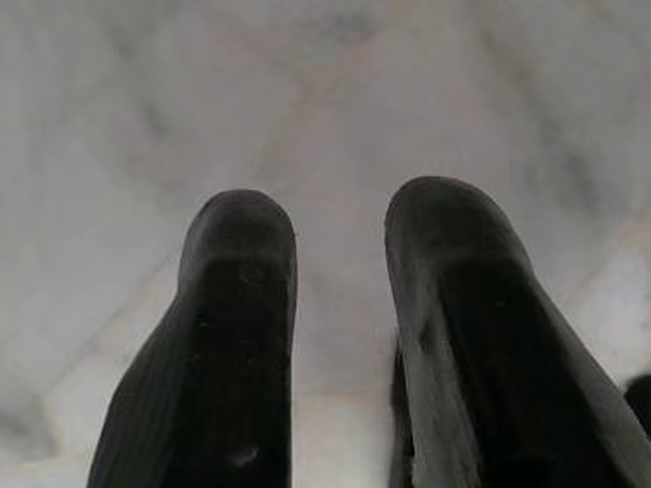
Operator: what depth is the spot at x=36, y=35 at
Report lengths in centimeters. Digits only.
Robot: 65.4
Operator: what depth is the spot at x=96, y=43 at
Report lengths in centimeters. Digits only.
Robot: 65.2
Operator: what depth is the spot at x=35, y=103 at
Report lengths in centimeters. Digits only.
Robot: 65.1
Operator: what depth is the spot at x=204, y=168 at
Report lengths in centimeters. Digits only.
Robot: 65.4
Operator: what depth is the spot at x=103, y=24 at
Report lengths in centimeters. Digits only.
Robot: 65.2
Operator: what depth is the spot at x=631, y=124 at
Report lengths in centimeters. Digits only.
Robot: 66.5
